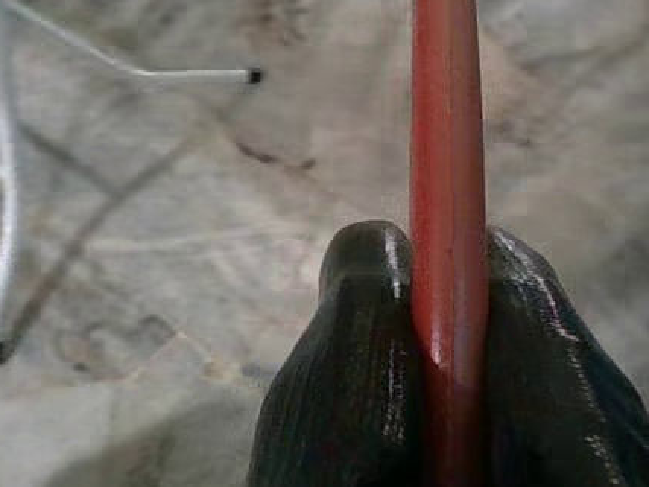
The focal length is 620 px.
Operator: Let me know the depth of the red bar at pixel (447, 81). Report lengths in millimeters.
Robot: 76
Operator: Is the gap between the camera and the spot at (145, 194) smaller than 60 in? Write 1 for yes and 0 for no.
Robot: 1
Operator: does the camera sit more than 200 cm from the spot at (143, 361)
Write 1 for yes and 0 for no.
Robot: 0
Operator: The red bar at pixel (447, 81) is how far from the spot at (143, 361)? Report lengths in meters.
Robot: 0.846
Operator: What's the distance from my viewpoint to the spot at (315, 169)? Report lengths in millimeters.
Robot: 972
